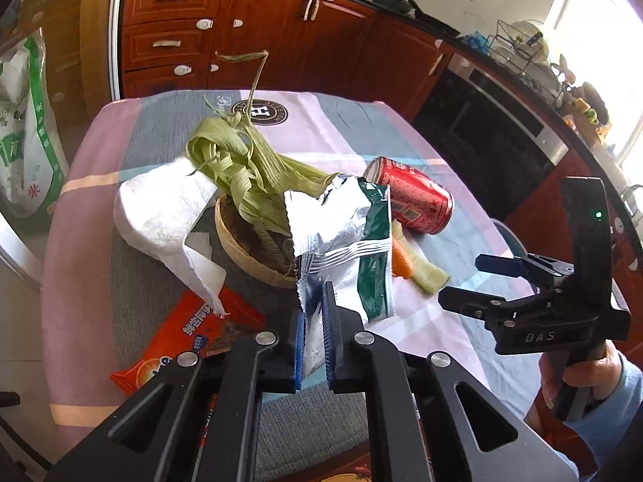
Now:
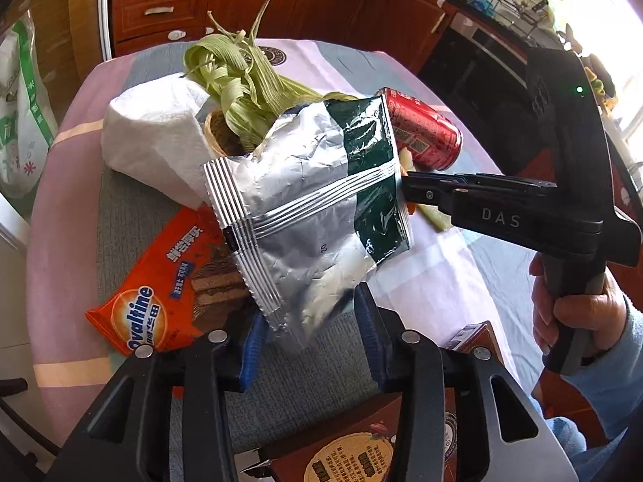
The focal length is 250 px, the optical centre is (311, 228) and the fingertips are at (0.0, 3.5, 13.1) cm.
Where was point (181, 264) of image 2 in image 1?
[196, 337]
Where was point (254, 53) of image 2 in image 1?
[252, 135]
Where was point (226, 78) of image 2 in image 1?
[232, 168]
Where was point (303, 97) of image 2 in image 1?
[305, 178]
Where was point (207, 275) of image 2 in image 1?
[219, 347]
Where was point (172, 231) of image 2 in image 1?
[185, 305]
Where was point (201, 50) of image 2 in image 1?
[203, 140]
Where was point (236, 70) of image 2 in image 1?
[238, 155]
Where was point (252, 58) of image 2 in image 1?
[252, 140]
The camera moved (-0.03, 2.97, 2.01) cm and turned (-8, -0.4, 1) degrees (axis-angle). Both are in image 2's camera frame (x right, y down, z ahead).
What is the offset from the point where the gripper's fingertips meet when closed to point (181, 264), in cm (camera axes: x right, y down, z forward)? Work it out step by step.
Same point in image 1: (196, 337)
Lens distortion: too large to triangulate
Depth by eye ≈ 11.2 cm
Right of the camera ≈ -6.5 cm
Down from the camera ≈ 1.8 cm
Offset = (right, down, depth) − fingertips = (-6.5, 1.8, 11.2) − (0.0, 3.5, 13.1) = (-6.5, -1.7, -1.9) cm
Would closing now pinch that exact spot? no
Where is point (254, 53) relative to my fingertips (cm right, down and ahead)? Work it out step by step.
Same point in image 1: (252, 135)
Lens distortion: too large to triangulate
Depth by eye ≈ 14.4 cm
Right of the camera ≈ -4.1 cm
Down from the camera ≈ -12.6 cm
Offset = (right, down, depth) − fingertips = (-4.1, -12.6, 14.4) − (0.0, 3.5, 13.1) = (-4.1, -16.1, 1.3) cm
Would closing now pinch that exact spot? no
